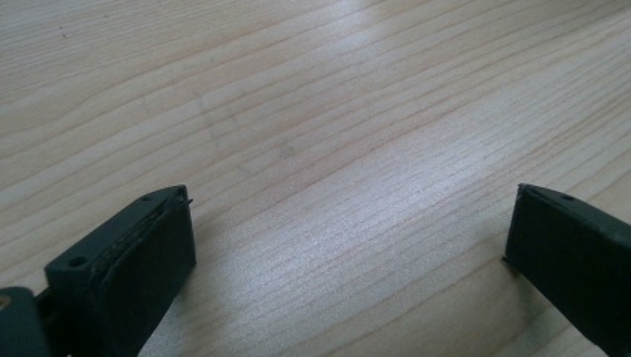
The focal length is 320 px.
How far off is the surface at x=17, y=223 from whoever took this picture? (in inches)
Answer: around 4.1 in
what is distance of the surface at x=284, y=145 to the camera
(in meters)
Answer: around 0.114 m
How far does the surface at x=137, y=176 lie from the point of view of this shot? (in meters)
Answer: around 0.110 m
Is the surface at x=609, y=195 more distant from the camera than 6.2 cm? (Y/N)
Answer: Y
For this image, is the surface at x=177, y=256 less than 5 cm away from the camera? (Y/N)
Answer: N
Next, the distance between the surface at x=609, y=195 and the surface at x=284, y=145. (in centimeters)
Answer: around 10.8 cm
